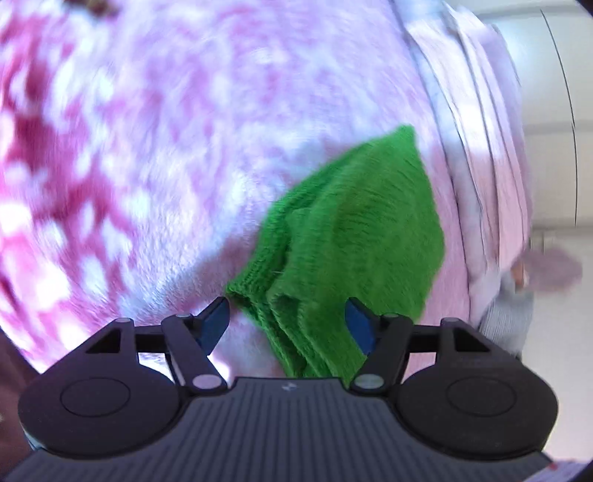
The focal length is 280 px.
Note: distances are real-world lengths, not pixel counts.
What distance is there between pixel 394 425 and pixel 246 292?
0.354 ft

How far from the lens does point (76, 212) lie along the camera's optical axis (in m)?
0.09

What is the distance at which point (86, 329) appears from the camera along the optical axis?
91 millimetres

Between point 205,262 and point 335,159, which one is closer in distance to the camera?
point 205,262

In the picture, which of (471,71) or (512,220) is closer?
(471,71)

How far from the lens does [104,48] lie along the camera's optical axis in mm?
89

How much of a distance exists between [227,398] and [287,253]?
109mm

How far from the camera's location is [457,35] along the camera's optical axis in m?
0.42

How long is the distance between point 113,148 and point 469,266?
0.96 metres

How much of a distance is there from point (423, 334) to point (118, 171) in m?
0.14

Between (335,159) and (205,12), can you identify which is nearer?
(205,12)

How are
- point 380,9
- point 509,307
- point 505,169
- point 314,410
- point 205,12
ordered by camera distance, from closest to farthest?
point 314,410
point 205,12
point 380,9
point 505,169
point 509,307

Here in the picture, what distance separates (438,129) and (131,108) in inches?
27.77

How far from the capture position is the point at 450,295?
62.5cm

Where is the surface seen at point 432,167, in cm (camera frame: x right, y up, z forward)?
(30.5, 15.3, 51.7)

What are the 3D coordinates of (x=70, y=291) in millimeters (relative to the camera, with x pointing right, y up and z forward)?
(-90, -21, 87)

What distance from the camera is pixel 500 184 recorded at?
22.45 inches

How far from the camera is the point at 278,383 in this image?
6.3cm

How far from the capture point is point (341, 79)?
0.26 meters

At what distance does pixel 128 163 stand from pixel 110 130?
1.8 centimetres

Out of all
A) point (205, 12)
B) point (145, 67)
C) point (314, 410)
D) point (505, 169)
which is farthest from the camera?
point (505, 169)

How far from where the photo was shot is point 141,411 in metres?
0.05

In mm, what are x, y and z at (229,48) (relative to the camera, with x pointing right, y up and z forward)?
(-40, 128, 151)
